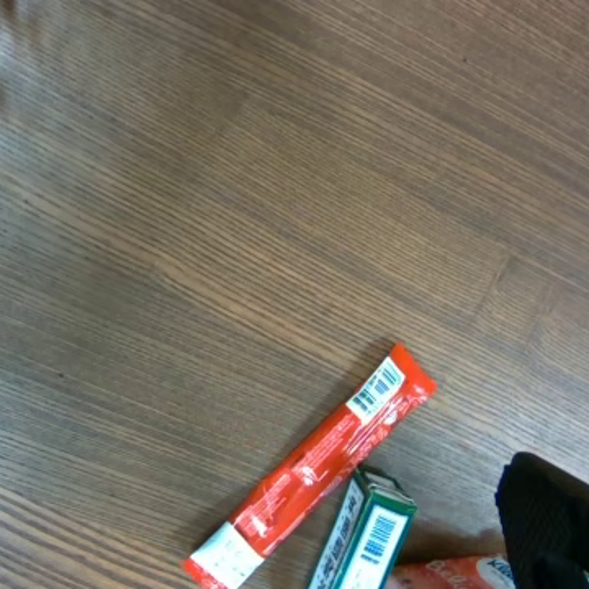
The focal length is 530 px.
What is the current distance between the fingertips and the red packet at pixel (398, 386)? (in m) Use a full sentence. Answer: The fingertips are 0.194 metres from the red packet at pixel (398, 386).
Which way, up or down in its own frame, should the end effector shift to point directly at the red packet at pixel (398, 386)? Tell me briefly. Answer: Move the gripper down.
